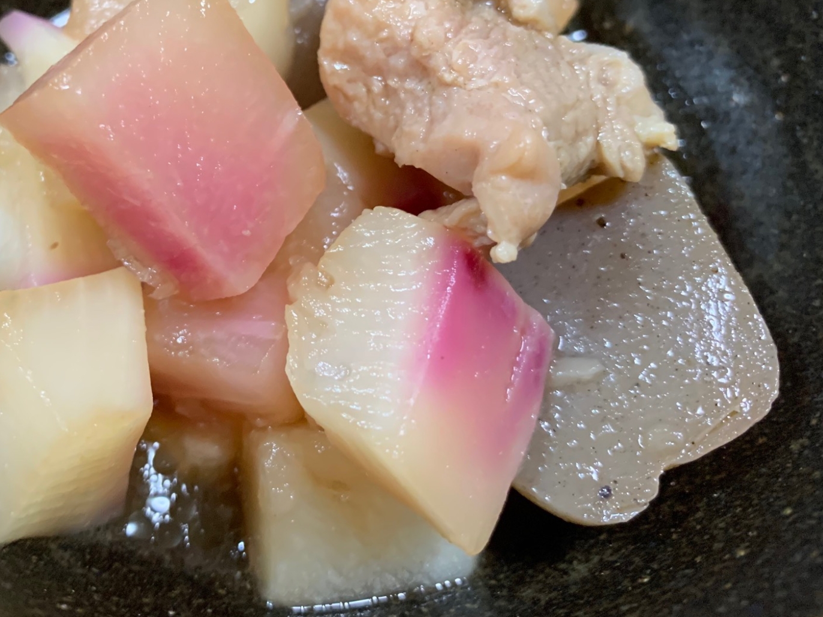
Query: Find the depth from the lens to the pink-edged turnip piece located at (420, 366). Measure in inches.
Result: 3.6 inches
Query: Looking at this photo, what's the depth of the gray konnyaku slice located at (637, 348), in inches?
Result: 4.2 inches
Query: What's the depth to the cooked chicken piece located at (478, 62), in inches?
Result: 3.9 inches
